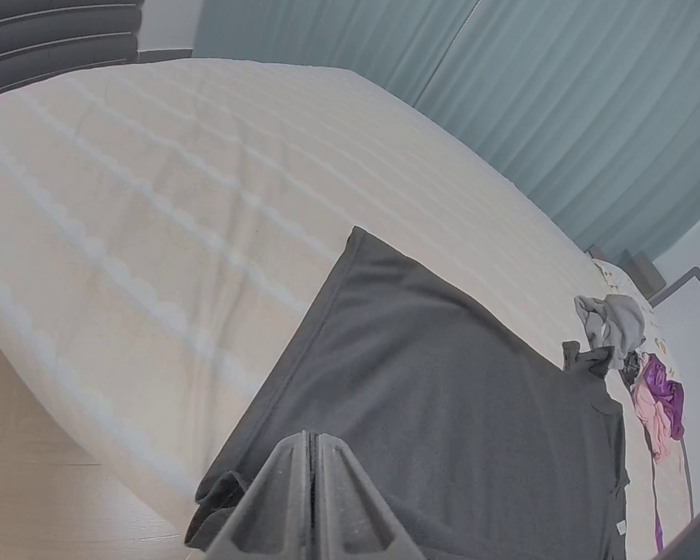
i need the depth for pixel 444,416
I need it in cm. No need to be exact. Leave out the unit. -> 23
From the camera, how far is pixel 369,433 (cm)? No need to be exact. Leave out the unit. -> 19
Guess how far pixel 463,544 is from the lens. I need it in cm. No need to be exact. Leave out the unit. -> 16
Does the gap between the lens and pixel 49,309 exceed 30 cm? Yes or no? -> No
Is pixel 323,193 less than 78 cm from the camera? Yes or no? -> Yes
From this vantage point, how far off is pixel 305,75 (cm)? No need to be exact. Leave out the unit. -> 75
